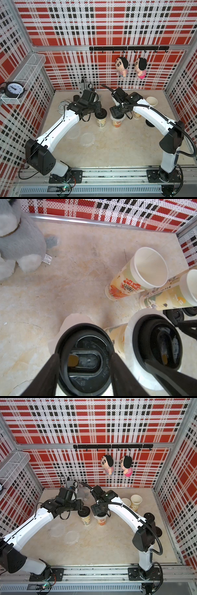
How far to the side of the end effector does the grey plush dog near x=6, y=233 lie? I need it in mm.
It comes to 145 mm to the left.
Vertical offset of the grey plush dog near x=6, y=233 w.r.t. gripper axis, end-effector frame. I need it in mm.
I'd say 94 mm up.
Determine the axial distance between the fingertips and the grey plush dog near x=6, y=233. I need it in mm.
Something like 173 mm.
